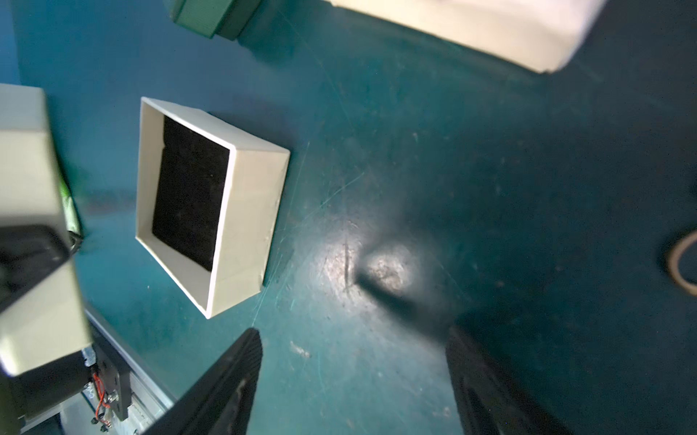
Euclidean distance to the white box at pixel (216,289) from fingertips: 70 millimetres.
